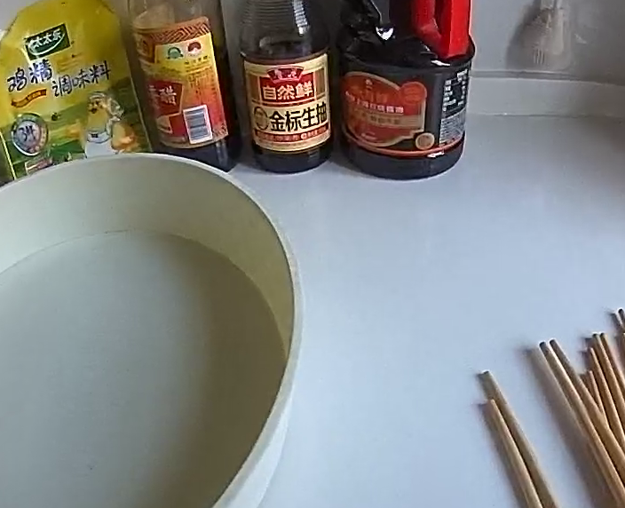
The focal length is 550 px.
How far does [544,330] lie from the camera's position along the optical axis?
0.31 metres

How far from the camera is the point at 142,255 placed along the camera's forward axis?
1.119 feet

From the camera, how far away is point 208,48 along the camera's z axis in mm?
363

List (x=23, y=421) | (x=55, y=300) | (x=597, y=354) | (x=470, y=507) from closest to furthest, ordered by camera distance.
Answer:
(x=470, y=507) → (x=23, y=421) → (x=597, y=354) → (x=55, y=300)

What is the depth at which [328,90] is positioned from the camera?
40.3 cm

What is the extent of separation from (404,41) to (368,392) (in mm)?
236

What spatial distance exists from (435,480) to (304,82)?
27.8 centimetres

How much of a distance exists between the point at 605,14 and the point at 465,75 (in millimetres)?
205

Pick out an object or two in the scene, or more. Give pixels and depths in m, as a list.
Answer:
- yellow seasoning pouch [65,77]: 0.405 m
- white oval tub [48,387]: 0.273 m

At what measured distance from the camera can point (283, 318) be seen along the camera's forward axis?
0.28 m

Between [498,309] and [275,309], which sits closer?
[275,309]

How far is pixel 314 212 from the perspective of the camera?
398 millimetres

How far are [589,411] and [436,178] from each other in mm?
223

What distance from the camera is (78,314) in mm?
310

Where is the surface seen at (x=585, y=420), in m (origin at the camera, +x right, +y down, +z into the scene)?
(0.146, 0.082, 0.253)

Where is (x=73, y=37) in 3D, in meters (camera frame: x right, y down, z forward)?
(-0.191, -0.187, 0.392)

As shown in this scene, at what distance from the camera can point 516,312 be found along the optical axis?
32.0 cm

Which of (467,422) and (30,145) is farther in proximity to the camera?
(30,145)
